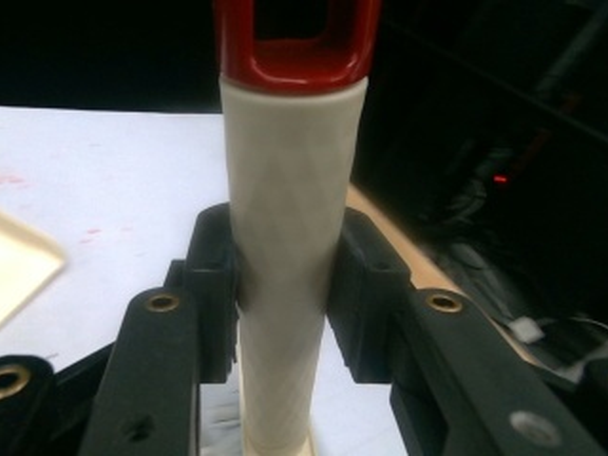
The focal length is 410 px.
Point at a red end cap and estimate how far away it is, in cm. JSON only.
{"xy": [316, 65], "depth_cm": 6.8}
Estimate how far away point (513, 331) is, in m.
1.442
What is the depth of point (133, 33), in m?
0.911
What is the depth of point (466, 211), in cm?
165.4
